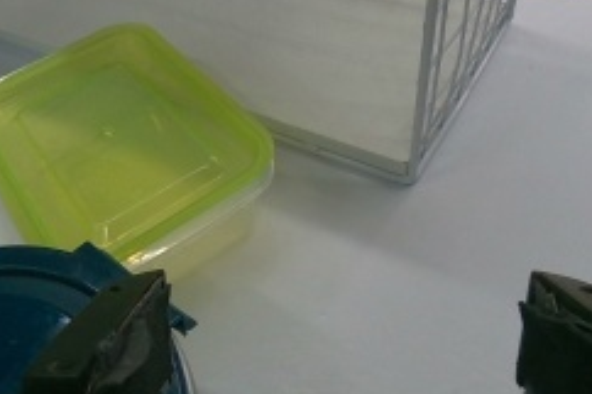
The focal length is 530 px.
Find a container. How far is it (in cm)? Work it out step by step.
Location: (123, 150)
Opposite edges: (13, 220), (225, 93)
Span in the image = √((225 − 13)² + (220 − 93)²) = 247 px
Real span ≈ 11.3 cm
Depth = focal length × real span / span in the image = 530 × 11.3 / 247 = 24.2 cm
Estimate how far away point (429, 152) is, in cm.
28.2
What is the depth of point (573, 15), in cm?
33.5
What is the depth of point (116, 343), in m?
0.078
